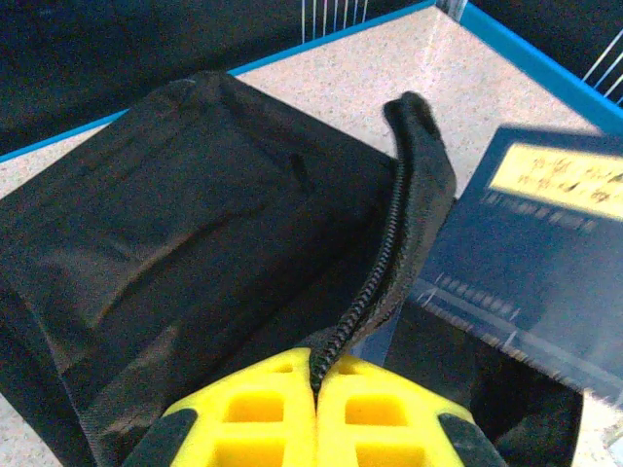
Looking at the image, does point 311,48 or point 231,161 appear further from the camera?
point 311,48

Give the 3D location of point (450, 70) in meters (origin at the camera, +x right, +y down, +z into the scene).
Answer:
(0.191, -0.224, 0.519)

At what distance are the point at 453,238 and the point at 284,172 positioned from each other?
14.8cm

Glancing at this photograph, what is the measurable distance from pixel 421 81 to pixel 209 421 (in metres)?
0.528

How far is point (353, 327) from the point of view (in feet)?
0.266

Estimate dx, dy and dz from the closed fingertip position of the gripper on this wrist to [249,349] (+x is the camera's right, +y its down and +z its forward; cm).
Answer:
(-4.6, 5.1, 18.2)

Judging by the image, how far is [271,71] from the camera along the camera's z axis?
50.3cm

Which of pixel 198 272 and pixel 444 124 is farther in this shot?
pixel 444 124

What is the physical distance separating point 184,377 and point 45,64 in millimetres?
361

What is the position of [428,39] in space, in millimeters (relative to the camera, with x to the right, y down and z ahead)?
(173, -285, 553)

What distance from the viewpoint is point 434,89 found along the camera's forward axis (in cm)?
49.8

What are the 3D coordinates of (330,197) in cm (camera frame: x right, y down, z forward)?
(1.6, -2.9, 31.6)

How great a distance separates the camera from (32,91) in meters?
0.404

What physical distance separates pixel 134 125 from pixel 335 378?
0.335m

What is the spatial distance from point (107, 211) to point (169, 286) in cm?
8.5

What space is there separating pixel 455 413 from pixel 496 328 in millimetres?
164

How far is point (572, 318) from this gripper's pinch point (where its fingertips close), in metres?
0.160

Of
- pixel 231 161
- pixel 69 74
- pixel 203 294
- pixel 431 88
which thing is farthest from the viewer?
pixel 431 88

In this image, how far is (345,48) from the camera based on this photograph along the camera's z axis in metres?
0.535

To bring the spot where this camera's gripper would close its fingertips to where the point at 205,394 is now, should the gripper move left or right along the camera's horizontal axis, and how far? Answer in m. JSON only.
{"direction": "left", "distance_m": 0.021}

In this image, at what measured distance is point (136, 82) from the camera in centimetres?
45.9

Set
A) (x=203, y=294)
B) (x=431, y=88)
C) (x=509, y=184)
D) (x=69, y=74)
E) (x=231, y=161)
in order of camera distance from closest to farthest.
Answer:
(x=509, y=184) → (x=203, y=294) → (x=231, y=161) → (x=69, y=74) → (x=431, y=88)

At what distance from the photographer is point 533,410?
0.931 ft

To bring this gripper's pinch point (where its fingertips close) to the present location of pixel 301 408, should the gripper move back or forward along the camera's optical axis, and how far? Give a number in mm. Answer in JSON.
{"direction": "back", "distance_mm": 28}

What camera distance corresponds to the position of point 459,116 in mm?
475

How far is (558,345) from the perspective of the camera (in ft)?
0.610

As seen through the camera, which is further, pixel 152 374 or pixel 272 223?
pixel 272 223
